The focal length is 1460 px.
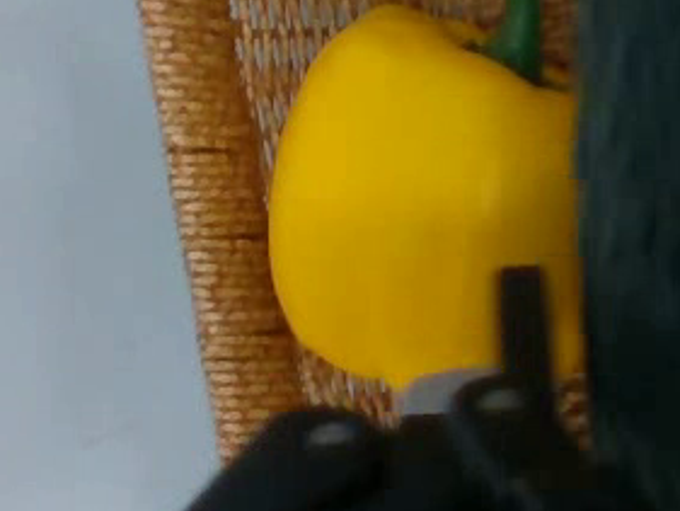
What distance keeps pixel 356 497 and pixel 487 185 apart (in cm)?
13.9

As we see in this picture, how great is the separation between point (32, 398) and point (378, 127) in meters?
0.217

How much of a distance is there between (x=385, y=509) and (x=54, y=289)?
1.076ft

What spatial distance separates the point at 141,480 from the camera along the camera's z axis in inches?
18.52

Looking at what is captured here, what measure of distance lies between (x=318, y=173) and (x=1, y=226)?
0.186m

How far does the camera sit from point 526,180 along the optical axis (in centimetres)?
27.2

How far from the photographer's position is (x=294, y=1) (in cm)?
34.4

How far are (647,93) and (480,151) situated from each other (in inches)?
4.39

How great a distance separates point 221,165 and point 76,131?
11.1 cm

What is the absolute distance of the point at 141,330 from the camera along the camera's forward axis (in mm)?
459

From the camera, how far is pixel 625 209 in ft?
0.553

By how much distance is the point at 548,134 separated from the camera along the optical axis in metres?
0.274

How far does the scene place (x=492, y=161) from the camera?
0.895 ft

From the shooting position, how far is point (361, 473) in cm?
14.0

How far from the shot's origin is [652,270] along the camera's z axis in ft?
0.552

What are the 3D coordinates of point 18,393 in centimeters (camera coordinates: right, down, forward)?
(-9.8, 4.2, 46.4)

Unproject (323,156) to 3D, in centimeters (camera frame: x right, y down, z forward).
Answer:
(-0.3, -2.0, 29.4)

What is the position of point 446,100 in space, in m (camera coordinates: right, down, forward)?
(0.020, -0.030, 0.279)
